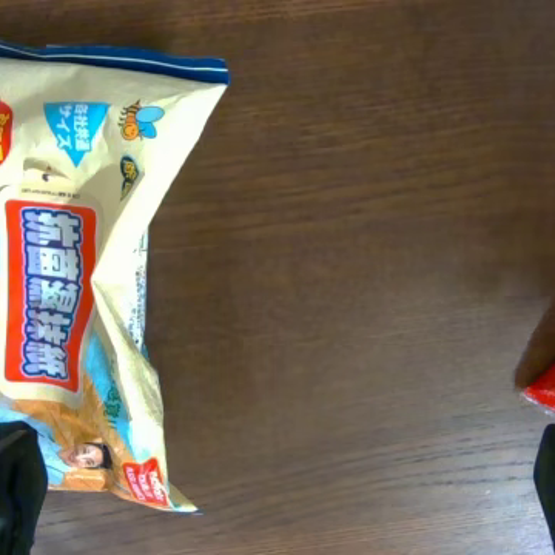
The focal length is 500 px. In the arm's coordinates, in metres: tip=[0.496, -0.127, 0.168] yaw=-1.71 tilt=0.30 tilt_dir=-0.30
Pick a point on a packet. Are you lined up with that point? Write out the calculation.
Packet: at (74, 121)
Going straight down, the gripper lands at: (275, 288)
Gap right in the picture ~ -0.086 m
Gap up in the picture ~ 0.079 m
Picture right, in the arm's axes = (cos(yaw), sin(yaw)) = (cos(-1.71), sin(-1.71)) = (-0.139, -0.990)
Picture up, in the arm's axes = (-sin(yaw), cos(yaw)) = (0.990, -0.139)
Move = gap right * picture right + gap up * picture up = -0.086 * (-0.139, -0.990) + 0.079 * (0.990, -0.139) = (0.090, 0.074) m
Goal = tip + move = (0.496, -0.127) + (0.090, 0.074) = (0.586, -0.053) m
Length of the move = sqrt(0.090**2 + 0.074**2) = 0.117 m
Lined up (within 0.02 m)? 0.117 >= 0.02, so no
